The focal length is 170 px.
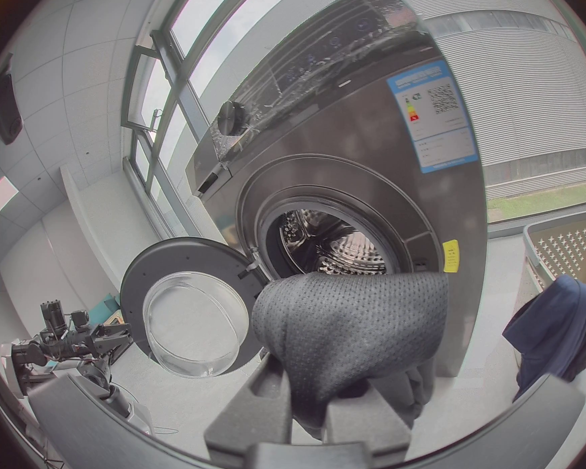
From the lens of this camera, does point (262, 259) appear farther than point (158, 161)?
No

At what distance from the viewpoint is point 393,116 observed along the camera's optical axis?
0.15m

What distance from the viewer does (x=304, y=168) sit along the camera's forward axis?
25.4cm

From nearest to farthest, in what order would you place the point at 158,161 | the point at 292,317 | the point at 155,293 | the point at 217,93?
the point at 292,317
the point at 155,293
the point at 217,93
the point at 158,161

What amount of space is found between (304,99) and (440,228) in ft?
0.78

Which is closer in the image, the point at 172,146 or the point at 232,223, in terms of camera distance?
the point at 232,223

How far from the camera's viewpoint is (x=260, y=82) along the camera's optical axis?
204mm

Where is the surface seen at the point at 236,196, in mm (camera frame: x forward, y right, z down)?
(375, -126, -85)

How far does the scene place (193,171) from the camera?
0.41 metres

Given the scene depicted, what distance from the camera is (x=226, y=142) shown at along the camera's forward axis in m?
0.29

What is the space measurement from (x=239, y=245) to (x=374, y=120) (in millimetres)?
437

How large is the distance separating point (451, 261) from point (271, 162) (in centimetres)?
31.2

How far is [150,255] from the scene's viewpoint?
0.37 metres

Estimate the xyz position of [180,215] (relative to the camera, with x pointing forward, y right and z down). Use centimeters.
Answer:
(248.5, -177.0, -30.5)

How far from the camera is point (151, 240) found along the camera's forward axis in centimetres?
303.0

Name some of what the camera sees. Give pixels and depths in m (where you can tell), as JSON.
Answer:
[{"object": "dark grey garment", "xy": [356, 316]}, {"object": "drum", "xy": [330, 241], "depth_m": 0.697}, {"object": "laundry basket", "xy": [570, 241]}, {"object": "navy blue garment", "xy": [558, 316]}]

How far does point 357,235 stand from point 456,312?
43.4 cm

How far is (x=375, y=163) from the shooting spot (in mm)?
190
